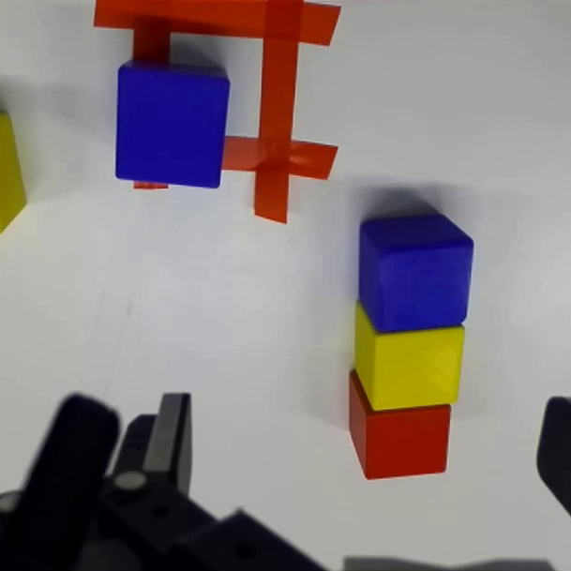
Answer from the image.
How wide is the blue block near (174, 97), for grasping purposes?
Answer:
4.9 cm
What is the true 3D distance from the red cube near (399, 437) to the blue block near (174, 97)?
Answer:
22.8 cm
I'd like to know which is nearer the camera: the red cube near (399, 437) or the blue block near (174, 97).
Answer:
The blue block
